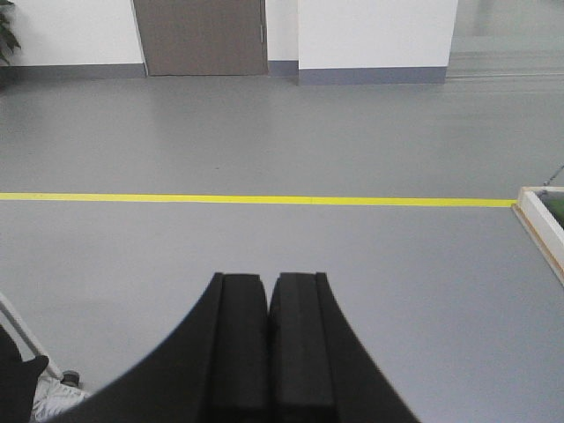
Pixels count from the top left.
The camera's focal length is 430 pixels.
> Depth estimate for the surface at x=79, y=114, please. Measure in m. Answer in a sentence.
The depth is 2.72 m.
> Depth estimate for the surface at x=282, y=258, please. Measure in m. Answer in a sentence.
The depth is 1.47 m.
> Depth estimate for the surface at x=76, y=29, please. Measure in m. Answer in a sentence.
The depth is 3.16 m.
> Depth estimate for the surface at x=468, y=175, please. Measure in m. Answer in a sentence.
The depth is 1.87 m.
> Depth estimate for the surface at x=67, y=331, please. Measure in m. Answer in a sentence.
The depth is 1.26 m.
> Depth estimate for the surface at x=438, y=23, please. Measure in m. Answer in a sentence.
The depth is 2.69 m.
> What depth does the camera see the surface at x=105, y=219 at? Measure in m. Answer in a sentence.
The camera is 1.73 m from the surface at x=105, y=219.
